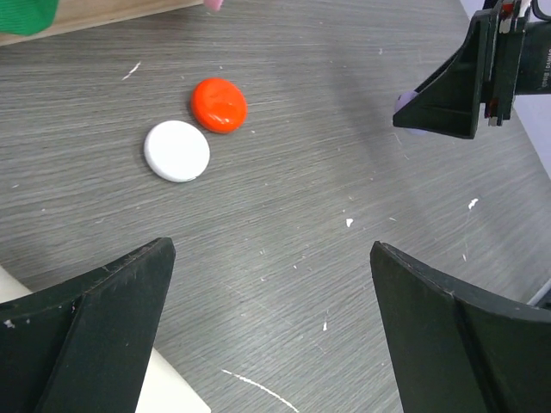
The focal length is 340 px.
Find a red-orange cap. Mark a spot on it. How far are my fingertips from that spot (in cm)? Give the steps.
Where the fingertips would meet: at (270, 246), depth ~ 14.9 cm
Red-orange cap: at (219, 103), depth ~ 28.3 cm
Ahead = object depth - fingertip depth = 28.3 - 14.9 = 13.4 cm
Right of the fingertips ~ -4.5 cm
Down from the fingertips ~ -10.4 cm
Straight-line distance = sqrt(ahead**2 + right**2 + down**2) = sqrt(13.4**2 + (-4.5)**2 + (-10.4)**2) = 17.5 cm
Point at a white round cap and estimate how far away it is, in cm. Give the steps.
Pixel: (176, 150)
Edges: (145, 151), (209, 151)
Size in pixels = 209 - 145 = 64 px
Actual size ~ 4.9 cm
Distance = focal length * actual size / size in pixels = 340 * 4.9 / 64 = 26.0 cm
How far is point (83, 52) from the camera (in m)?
0.260
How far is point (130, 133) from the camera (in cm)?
25.9
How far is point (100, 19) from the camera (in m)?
0.268
